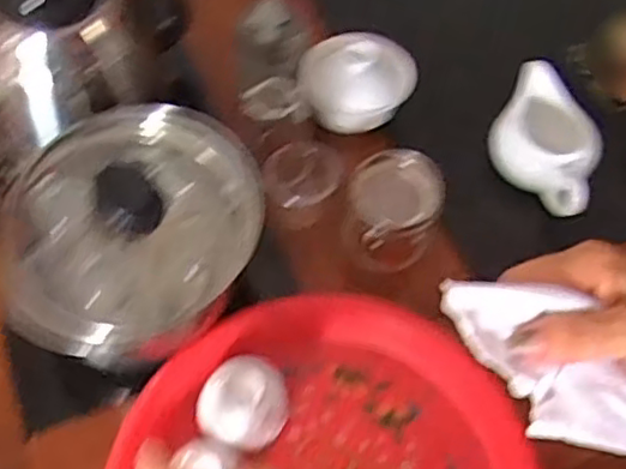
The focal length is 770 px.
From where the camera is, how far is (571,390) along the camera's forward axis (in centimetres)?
36.7

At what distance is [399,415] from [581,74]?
1.197 ft

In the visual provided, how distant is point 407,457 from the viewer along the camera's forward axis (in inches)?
20.00

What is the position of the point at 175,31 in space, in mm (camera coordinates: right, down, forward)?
(-116, -172, 642)

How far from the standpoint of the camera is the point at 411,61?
0.606 meters

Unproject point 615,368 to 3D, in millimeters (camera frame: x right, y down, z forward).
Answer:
(140, 61, 359)

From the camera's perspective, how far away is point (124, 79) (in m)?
0.579

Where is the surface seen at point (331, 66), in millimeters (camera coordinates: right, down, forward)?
(15, -131, 589)

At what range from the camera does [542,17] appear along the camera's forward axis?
80.6 centimetres

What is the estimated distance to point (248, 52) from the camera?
590 millimetres

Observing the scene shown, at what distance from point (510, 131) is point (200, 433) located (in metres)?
0.316

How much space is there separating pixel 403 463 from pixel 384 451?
14 millimetres

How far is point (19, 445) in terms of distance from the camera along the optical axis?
0.508 m

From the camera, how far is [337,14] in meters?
0.810

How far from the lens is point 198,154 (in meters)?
0.526
